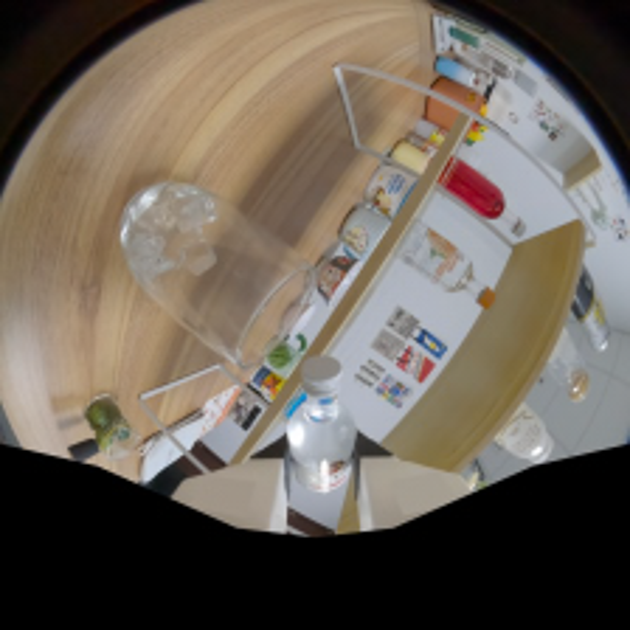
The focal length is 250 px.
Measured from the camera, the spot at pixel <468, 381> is 244 millimeters away.
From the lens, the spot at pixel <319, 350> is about 180 millimeters away.
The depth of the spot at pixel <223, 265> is 92 millimeters.
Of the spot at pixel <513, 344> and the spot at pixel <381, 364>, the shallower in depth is the spot at pixel <513, 344>.
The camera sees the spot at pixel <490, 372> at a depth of 208 millimeters.
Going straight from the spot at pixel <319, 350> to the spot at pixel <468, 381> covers 197 millimeters.
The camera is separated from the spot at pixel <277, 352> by 655 millimeters.
